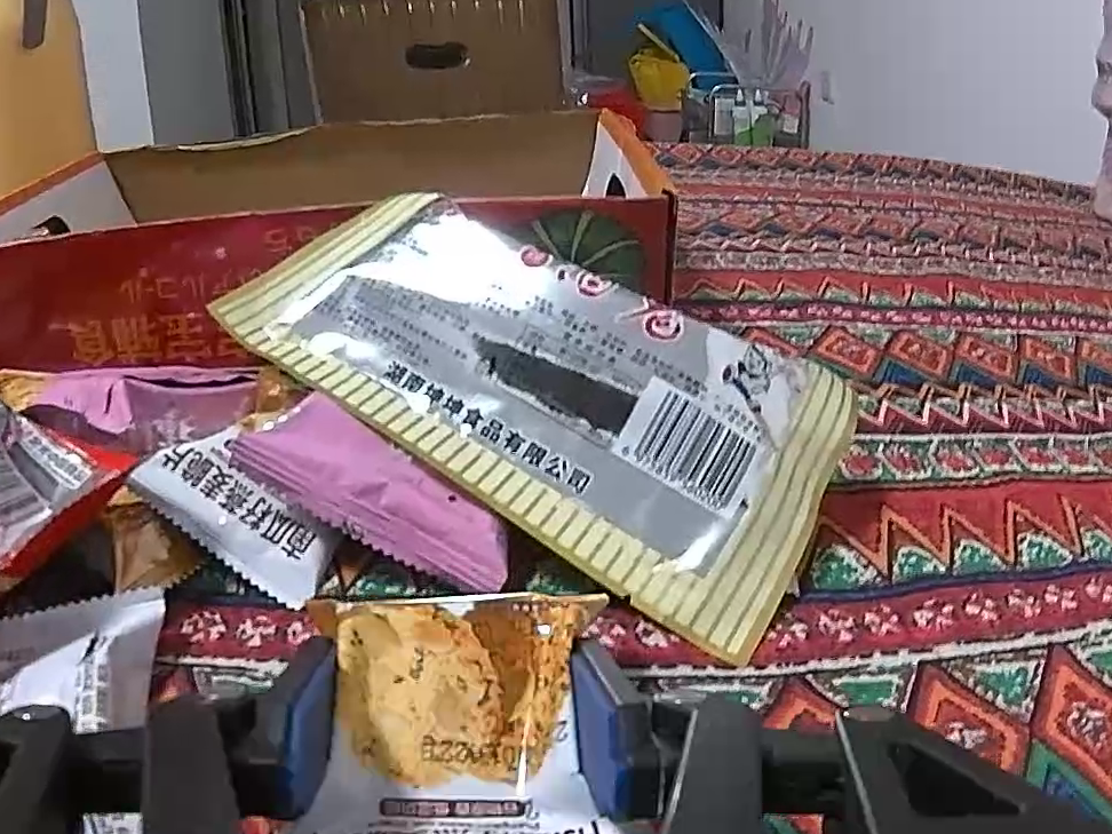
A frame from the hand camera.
In the real world, the longest dimension of the pink packet near (339,470) is about 7 cm.
The yellow-striped silver packet near (669,454) has a width of 7 cm.
A string stretched from the pink packet near (339,470) to the red cardboard box near (104,263) would measure 16 cm.
